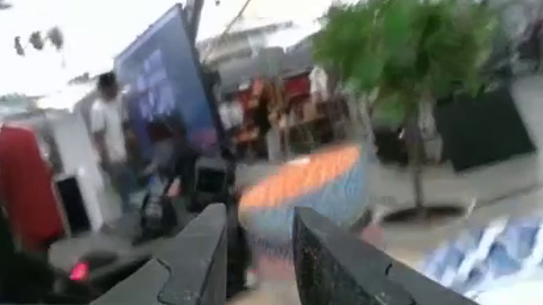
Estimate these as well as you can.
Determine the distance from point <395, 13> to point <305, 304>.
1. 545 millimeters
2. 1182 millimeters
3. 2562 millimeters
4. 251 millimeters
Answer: 1
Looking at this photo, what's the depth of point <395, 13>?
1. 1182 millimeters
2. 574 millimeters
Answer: 2
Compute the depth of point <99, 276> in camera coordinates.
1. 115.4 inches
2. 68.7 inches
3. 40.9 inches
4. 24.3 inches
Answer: 3
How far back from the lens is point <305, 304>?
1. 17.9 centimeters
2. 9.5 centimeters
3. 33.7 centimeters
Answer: 2
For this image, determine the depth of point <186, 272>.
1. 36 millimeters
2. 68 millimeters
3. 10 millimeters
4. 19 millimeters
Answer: 2
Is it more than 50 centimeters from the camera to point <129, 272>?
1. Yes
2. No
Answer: 1
